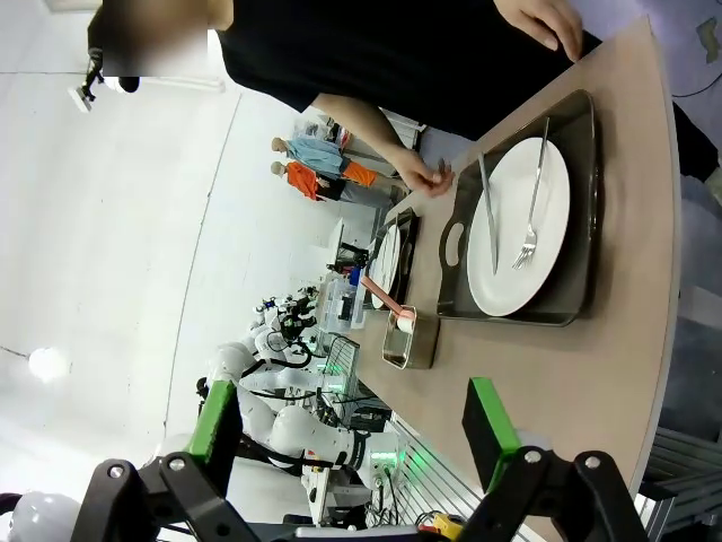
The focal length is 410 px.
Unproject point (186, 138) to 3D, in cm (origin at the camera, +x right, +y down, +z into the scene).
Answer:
(-241.7, -190.0, 505.7)

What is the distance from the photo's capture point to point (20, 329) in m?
4.330

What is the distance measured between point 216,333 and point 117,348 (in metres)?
1.497

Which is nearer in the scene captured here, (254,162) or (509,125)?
(509,125)

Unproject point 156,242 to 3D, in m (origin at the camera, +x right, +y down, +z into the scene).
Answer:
(-2.798, -0.467, 5.063)

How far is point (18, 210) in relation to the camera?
13.862 feet

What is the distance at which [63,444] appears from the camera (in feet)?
13.720

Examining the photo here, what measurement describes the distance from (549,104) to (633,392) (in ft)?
1.409

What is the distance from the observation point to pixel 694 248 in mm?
971

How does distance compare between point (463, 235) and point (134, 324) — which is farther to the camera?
point (134, 324)

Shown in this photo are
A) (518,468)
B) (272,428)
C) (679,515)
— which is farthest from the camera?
(272,428)

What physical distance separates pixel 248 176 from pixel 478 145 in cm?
495.4

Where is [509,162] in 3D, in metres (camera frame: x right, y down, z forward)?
(0.230, -0.180, 0.598)

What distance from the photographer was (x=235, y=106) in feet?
16.977

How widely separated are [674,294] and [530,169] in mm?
312

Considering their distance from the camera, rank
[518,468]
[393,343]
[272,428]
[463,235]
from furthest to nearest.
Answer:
[272,428]
[393,343]
[463,235]
[518,468]

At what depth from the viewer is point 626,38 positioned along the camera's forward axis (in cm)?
36.3

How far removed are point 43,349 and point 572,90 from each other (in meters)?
6.209

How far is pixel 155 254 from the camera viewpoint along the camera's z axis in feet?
16.626

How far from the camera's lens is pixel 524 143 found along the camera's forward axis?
557 mm

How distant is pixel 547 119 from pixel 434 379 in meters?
0.498

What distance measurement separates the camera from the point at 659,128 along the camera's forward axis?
1.036 feet

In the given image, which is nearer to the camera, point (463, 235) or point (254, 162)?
point (463, 235)
